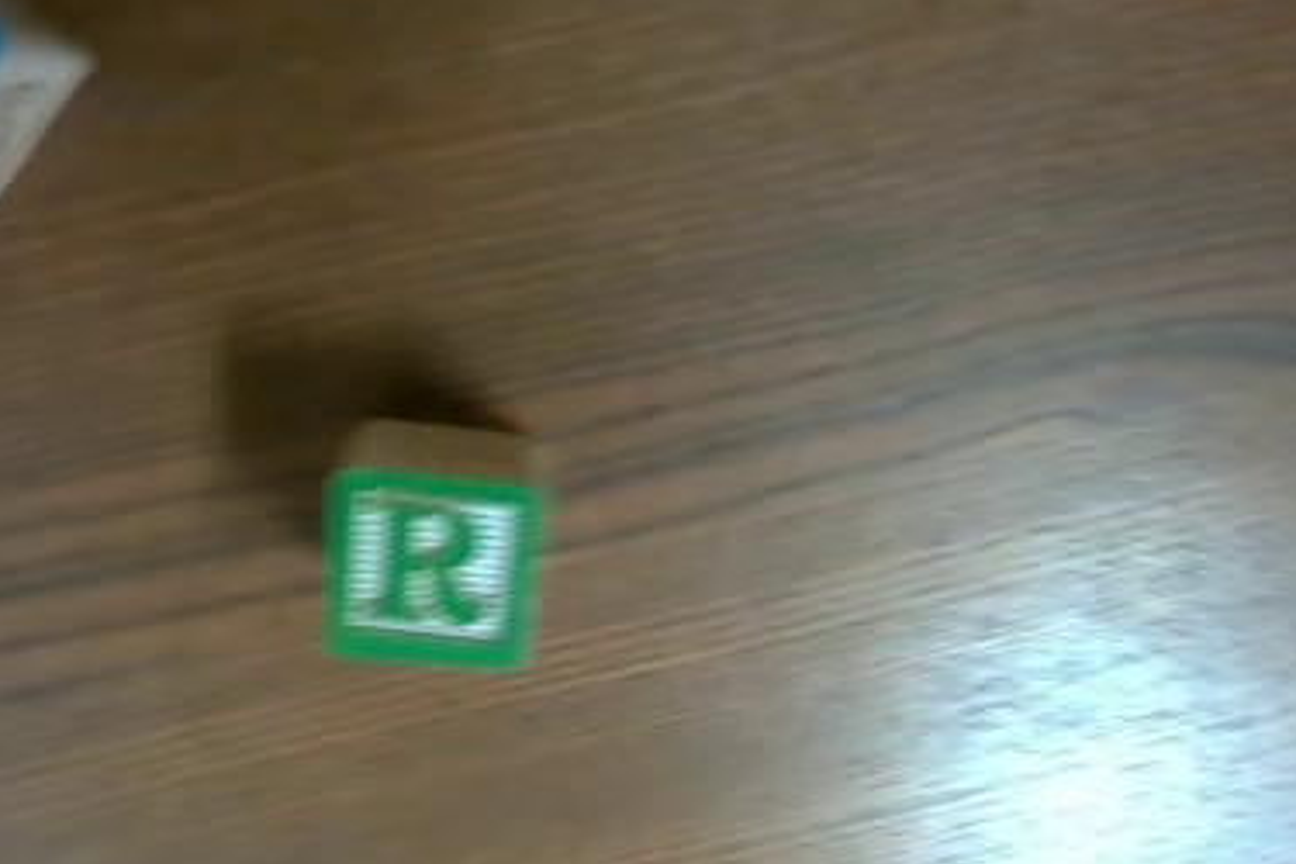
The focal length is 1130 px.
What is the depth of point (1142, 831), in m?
0.240
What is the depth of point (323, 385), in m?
0.186
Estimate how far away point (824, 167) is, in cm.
18.3
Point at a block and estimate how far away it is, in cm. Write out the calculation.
Pixel: (433, 537)
Edges: (425, 665), (444, 431)
Span in pixels = sqrt((444 - 425)**2 + (665 - 431)**2) = 235 px
Physical span ~ 3.7 cm
Depth = focal length * physical span / span in pixels = 1130 * 3.7 / 235 = 17.8 cm
